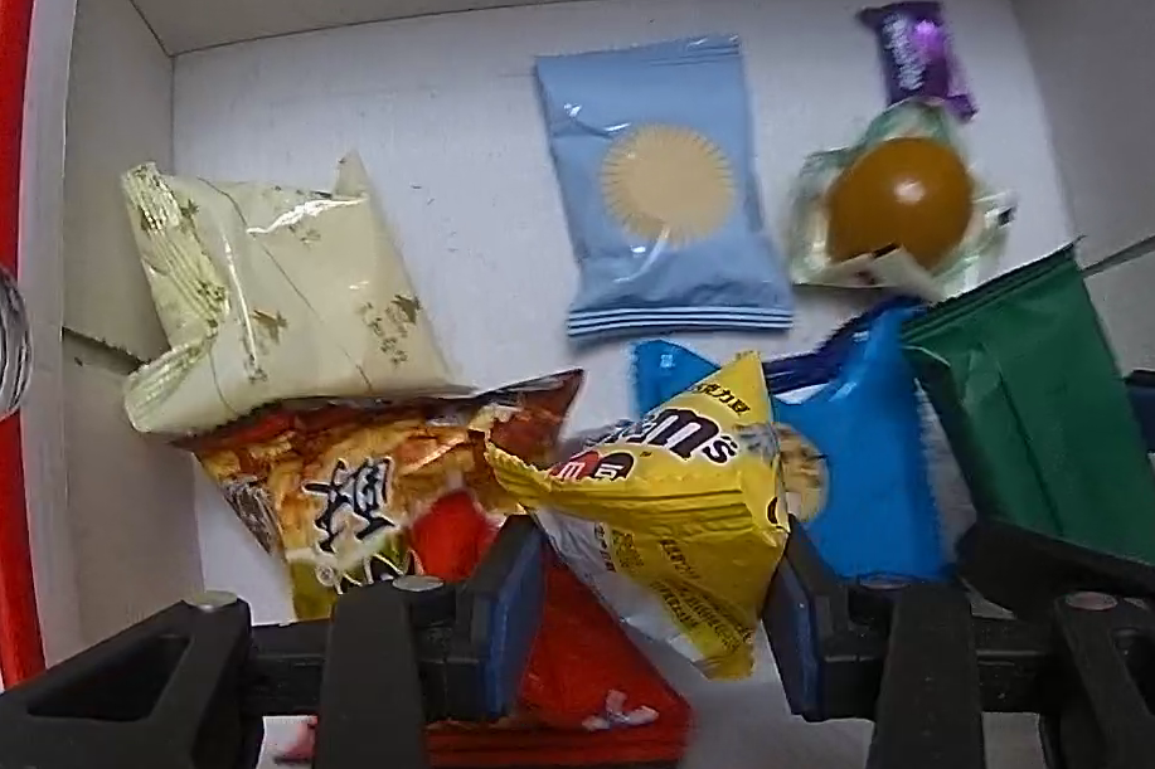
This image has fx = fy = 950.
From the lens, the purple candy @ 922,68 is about 276 millimeters away.
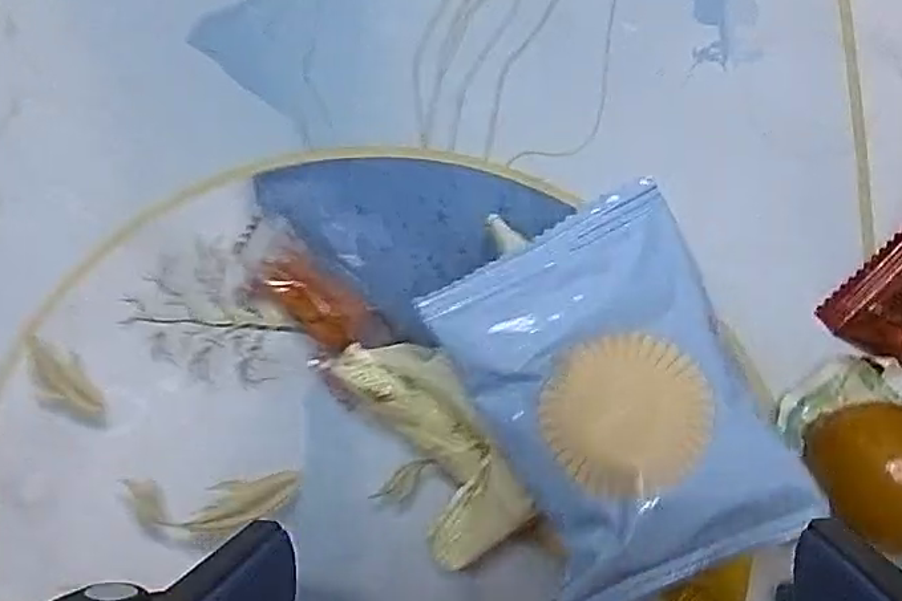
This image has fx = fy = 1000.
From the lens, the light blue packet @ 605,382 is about 208 millimeters away.
